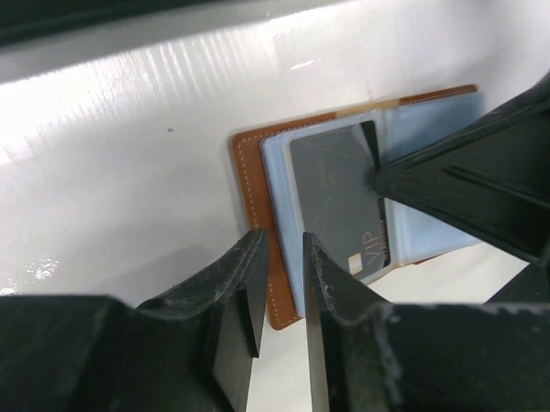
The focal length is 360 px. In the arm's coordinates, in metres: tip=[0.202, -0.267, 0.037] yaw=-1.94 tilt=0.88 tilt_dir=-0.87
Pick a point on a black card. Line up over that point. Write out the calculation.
Black card: at (334, 161)
Going straight down, the gripper lands at: (260, 224)
Offset right in the image ~ 0.039 m
Offset up in the image ~ 0.029 m
Image right, in the arm's axes = (cos(yaw), sin(yaw)) = (cos(-1.94), sin(-1.94)) = (-0.361, -0.933)
Image up, in the arm's axes = (-sin(yaw), cos(yaw)) = (0.933, -0.361)
Move = offset right * image right + offset up * image up = 0.039 * (-0.361, -0.933) + 0.029 * (0.933, -0.361) = (0.013, -0.047) m
New position = tip + move = (0.202, -0.267) + (0.013, -0.047) = (0.215, -0.314) m
Distance to move = sqrt(0.013**2 + (-0.047)**2) = 0.049 m
Lined up before moving (within 0.02 m)? 0.049 >= 0.02, so no
